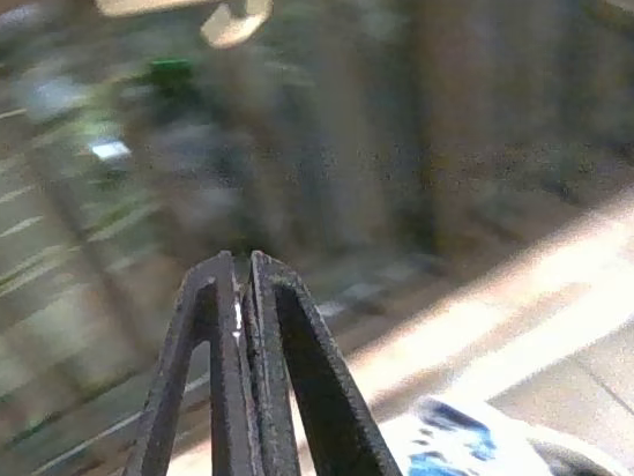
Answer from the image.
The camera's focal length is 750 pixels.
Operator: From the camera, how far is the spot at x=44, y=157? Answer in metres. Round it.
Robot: The depth is 0.86 m.
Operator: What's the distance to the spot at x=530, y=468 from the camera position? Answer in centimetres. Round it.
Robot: The spot at x=530, y=468 sits about 103 cm away.
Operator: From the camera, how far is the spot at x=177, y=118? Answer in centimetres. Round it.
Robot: Depth: 93 cm.
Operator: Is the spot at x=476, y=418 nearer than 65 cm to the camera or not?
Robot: No
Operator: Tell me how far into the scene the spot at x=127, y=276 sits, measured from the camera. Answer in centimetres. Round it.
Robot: Depth: 103 cm.
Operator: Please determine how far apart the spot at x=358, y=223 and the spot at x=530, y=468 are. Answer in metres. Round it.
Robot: Best guess: 0.43 m.
